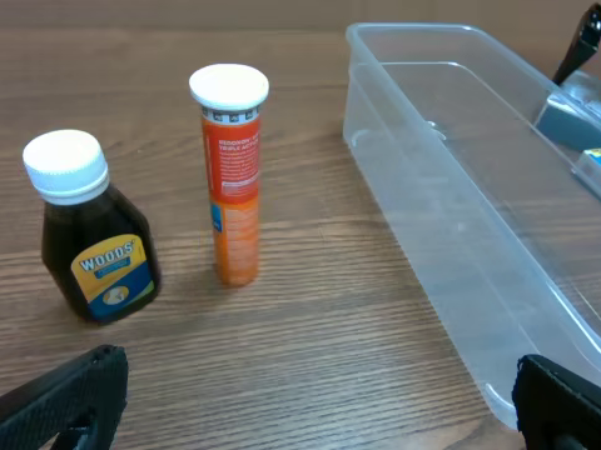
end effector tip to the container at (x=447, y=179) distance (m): 0.165
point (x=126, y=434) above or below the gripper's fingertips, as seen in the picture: below
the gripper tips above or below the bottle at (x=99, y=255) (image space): below
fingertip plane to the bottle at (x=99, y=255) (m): 0.101
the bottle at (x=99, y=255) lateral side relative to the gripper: left
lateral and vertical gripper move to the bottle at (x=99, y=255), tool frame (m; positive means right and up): [-0.108, -0.028]
